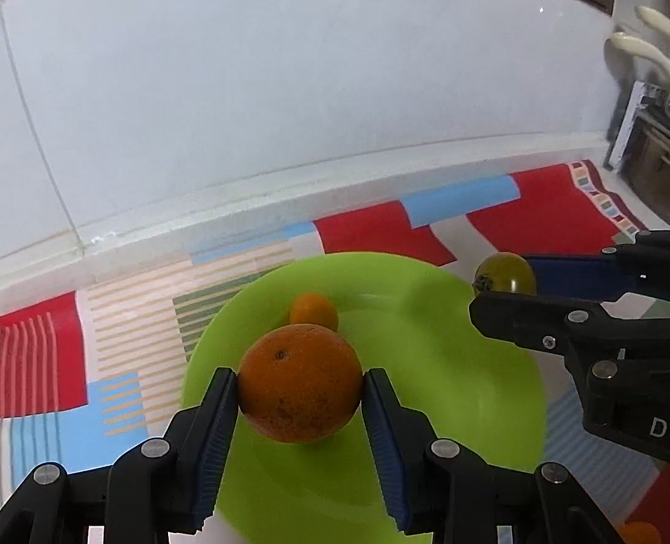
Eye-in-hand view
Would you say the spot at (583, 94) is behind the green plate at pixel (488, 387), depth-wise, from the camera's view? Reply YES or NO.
YES

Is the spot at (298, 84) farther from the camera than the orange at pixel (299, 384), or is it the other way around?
Farther: the spot at (298, 84)

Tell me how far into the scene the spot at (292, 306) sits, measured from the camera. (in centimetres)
23.7 cm, roughly.

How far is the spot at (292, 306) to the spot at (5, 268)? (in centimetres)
Around 24.0 cm.

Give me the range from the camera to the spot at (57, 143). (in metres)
0.191 m from the camera.

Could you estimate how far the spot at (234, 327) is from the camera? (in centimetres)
I'd say 23.3 cm.

